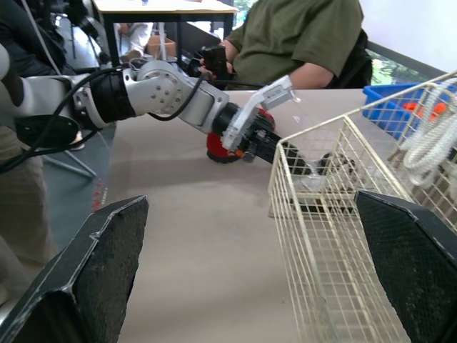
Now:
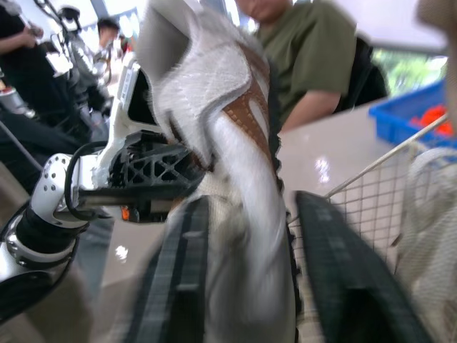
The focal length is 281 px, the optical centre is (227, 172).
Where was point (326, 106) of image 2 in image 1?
[320, 81]
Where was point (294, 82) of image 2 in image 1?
[297, 50]
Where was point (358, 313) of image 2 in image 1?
on the gripper
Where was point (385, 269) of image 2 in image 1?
on the gripper
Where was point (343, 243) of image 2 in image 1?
on the gripper
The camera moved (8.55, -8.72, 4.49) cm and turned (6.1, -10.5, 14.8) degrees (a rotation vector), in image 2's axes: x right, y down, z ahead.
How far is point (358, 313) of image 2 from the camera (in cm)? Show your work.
Match in image 1: it moves with the camera, so can't triangulate
Depth ≈ 6.2 cm
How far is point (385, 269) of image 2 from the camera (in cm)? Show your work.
Match in image 1: it moves with the camera, so can't triangulate
Depth ≈ 6.6 cm
